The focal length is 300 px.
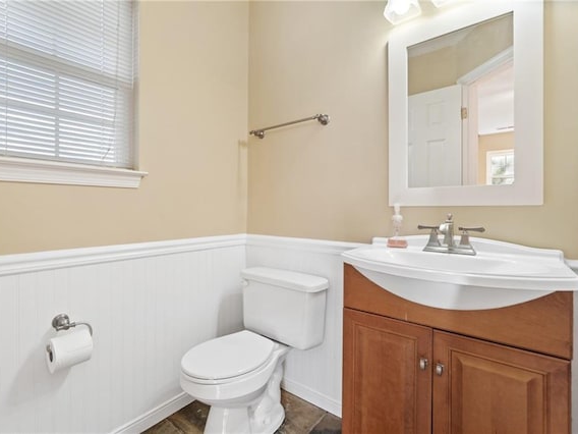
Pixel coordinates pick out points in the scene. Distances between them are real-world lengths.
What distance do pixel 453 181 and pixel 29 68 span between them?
177cm

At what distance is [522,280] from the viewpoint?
79cm

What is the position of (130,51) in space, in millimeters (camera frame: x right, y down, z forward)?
(-780, -814, 1448)

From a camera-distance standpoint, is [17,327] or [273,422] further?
[273,422]

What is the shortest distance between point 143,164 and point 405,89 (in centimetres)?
129

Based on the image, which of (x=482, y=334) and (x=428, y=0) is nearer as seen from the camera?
(x=482, y=334)

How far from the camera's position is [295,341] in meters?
1.49

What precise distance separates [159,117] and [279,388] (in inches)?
61.5

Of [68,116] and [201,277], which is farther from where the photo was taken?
[201,277]

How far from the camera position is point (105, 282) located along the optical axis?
1320mm

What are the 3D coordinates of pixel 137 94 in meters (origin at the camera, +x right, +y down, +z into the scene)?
(-0.74, -0.60, 1.43)

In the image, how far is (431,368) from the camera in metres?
0.97

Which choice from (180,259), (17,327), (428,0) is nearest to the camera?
(17,327)

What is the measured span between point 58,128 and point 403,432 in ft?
5.72

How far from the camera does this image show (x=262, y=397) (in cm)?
148

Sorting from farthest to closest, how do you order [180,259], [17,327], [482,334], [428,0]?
[180,259] → [428,0] → [17,327] → [482,334]

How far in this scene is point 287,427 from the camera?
4.94 ft

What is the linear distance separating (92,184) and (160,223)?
1.19 feet

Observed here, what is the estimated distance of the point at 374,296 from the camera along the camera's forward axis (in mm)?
1091

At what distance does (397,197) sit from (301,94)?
838 mm

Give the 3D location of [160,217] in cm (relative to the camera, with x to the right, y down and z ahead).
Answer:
(-67, 0, 153)

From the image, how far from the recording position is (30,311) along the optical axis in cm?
111

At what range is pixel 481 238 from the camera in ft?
3.91
